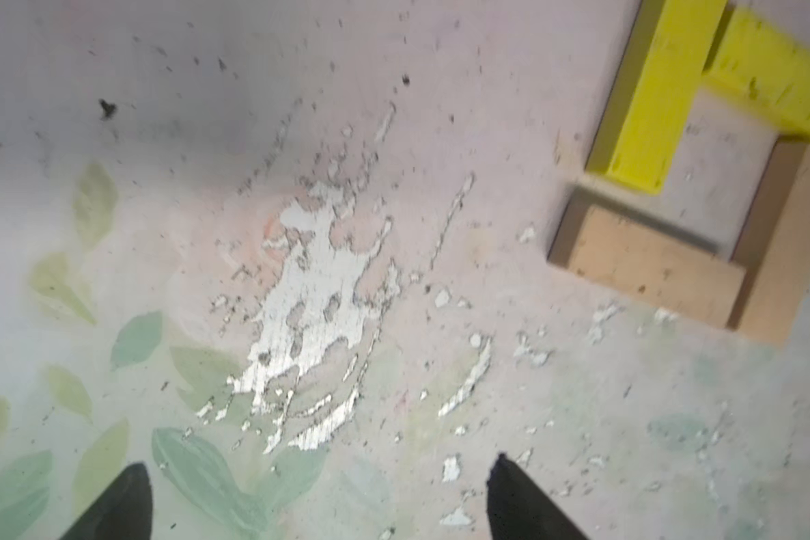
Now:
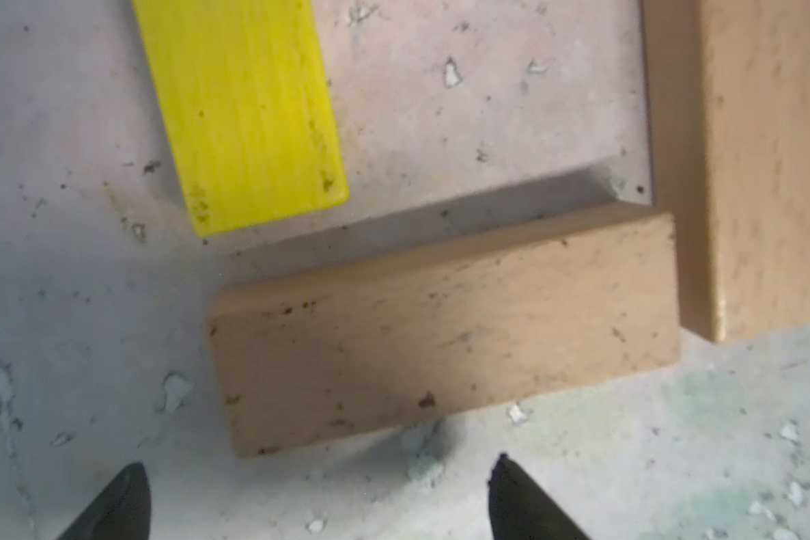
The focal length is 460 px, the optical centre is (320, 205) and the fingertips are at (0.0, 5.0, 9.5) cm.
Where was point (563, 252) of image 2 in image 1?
[709, 261]
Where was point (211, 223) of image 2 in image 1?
[615, 171]
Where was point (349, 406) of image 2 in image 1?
[617, 272]
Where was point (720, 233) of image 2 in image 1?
[755, 289]
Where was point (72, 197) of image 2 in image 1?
[544, 128]
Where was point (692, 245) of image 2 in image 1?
[746, 287]
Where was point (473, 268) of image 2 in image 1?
[680, 247]
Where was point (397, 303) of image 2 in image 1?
[652, 243]
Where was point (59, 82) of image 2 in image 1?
[568, 83]
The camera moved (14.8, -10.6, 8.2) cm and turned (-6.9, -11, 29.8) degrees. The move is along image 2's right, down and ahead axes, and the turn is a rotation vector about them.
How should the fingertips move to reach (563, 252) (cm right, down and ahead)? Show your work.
Same point in image 1: (709, 261)
Lens distortion: small
With the camera's turn undone = (709, 261) rotated by (6.9, 11, -29.8) degrees = (854, -61)
Shift in y = -61 - 252 = -313 px
Pixels from centre = -61 - 205 = -266 px
Depth = (focal length * move down - pixels from centre * move ahead) / shift = (460 * (-10.6) - (-266) * 8.2) / (-313) = (-4876 - (-2181.2)) / (-313) = -2694.8 / (-313) = 8.6 cm
Right of the camera = (x - centre x) * depth / focal length = (563 - 320) * 8.6 / 460 = 4.5 cm
Down from the camera = (y - centre y) * depth / focal length = (252 - 205) * 8.6 / 460 = 0.9 cm
From the fingertips = (right, down, depth) - fingertips = (4.5, 0.9, 8.6) - (0.0, 5.0, 9.5) = (4.5, -4.1, -0.9) cm
Is that point where the fingertips would close? no
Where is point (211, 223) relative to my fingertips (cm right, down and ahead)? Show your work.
Same point in image 1: (615, 171)
Lens distortion: small
With the camera's turn undone = (615, 171) rotated by (6.9, 11, -29.8) degrees = (684, -90)
Shift in x = 684 - 211 = 473 px
Pixels from centre = 684 - 320 = 364 px
Depth = (focal length * move right - pixels from centre * move ahead) / shift = (460 * 14.8 - 364 * 8.2) / 473 = (6808 - 2984.8) / 473 = 3823.2 / 473 = 8.1 cm
Right of the camera = (x - centre x) * depth / focal length = (211 - 320) * 8.1 / 460 = -1.9 cm
Down from the camera = (y - centre y) * depth / focal length = (223 - 205) * 8.1 / 460 = 0.3 cm
From the fingertips = (right, down, depth) - fingertips = (-1.9, 0.3, 8.1) - (0.0, 5.0, 9.5) = (-1.9, -4.7, -1.4) cm
Is that point where the fingertips would close? no
